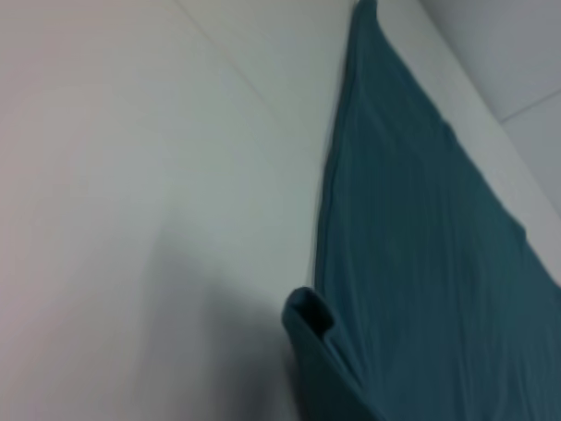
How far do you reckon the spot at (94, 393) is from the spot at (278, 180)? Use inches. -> 6.8
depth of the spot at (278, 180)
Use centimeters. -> 32.1
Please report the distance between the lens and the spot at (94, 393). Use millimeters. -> 175
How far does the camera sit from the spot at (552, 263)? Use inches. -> 34.6
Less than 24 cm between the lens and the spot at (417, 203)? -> No
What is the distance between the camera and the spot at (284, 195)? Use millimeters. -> 319
